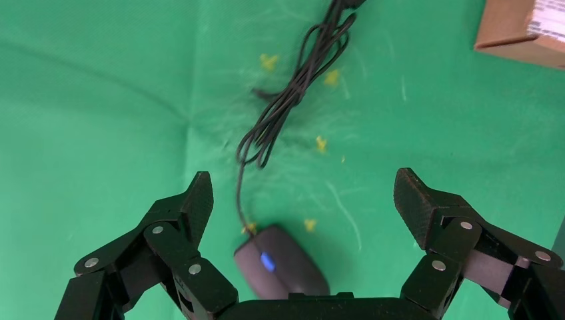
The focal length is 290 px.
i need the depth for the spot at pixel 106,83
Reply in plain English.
I'd say 20.8 cm.
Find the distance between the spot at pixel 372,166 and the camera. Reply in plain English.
Depth: 27.6 cm.
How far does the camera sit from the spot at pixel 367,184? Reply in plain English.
Close to 27.9 cm.
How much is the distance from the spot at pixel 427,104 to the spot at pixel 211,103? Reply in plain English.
Roughly 19.9 cm.
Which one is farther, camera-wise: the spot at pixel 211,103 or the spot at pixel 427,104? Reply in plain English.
Probably the spot at pixel 427,104.
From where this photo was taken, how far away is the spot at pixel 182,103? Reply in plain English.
The spot at pixel 182,103 sits about 22.3 cm away.
